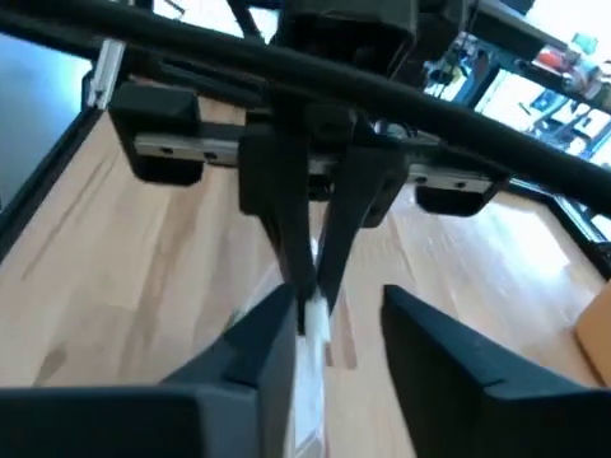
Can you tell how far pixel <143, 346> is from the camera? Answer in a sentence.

It's 28.3 centimeters away.

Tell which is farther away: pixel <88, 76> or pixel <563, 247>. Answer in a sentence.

Pixel <563, 247> is the more distant one.

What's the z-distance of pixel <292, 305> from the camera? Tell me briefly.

9.1 centimeters, roughly.

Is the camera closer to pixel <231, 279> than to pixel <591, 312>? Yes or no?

yes

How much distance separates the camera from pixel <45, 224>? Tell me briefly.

Estimated at 32.6 centimeters.

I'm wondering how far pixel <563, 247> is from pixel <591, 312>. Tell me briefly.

Approximately 20.7 centimeters.

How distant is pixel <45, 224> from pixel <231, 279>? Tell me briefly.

Close to 15.5 centimeters.

